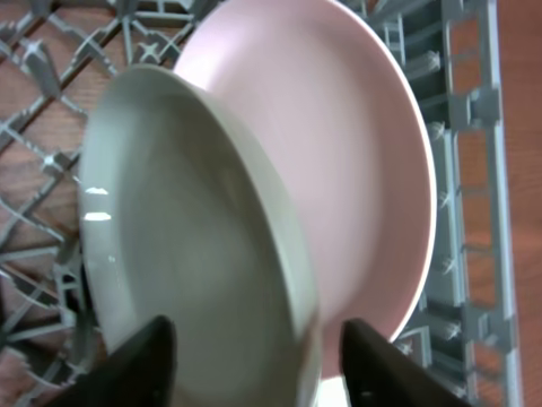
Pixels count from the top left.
Which way should I jog the tool to line it up with the plate at 290,61, left or right?

right

Still short of the plate at 290,61 after the jaws advance 20 centimetres straight ahead? (Y/N)

N

Looking through the gripper camera, what's the vertical distance between the gripper's aim line and the plate at 290,61?

up by 5.9 centimetres

